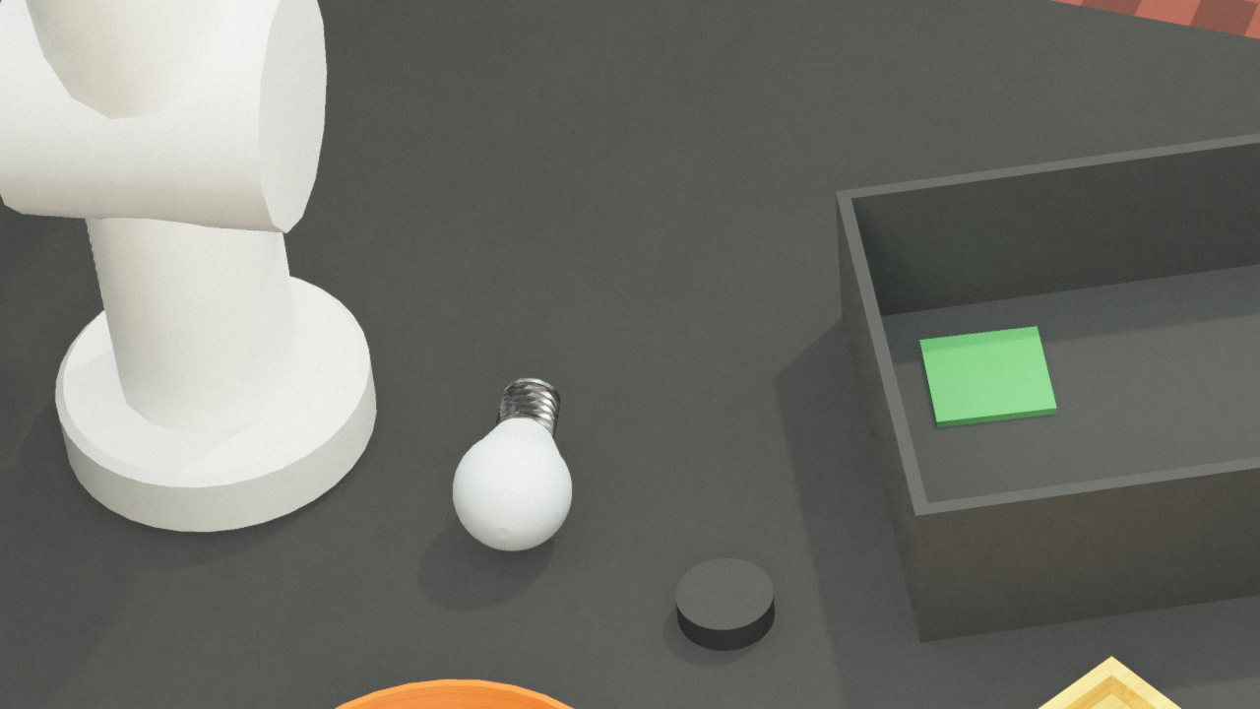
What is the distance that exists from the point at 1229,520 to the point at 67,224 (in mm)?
580

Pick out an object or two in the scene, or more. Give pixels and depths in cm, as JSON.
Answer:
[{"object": "bulb", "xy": [516, 473], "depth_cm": 179.4}]

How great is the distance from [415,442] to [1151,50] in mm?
417

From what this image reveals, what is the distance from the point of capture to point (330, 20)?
2.097 m

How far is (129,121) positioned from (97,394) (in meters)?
0.188

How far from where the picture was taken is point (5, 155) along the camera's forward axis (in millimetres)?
1733

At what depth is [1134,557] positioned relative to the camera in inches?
69.06

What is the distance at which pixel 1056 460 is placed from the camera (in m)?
1.840

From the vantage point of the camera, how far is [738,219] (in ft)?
6.465

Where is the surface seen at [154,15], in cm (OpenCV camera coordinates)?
(-18.5, -13.2, 167.1)

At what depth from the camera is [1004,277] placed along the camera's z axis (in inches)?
75.03

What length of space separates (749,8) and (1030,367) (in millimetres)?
292

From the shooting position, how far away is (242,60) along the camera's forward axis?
5.603 feet

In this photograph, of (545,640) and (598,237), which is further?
(598,237)

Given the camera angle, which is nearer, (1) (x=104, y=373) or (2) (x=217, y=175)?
(2) (x=217, y=175)

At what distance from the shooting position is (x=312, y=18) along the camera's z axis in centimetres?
177.5

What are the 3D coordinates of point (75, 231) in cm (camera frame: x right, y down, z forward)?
(-25.7, -5.7, 199.7)
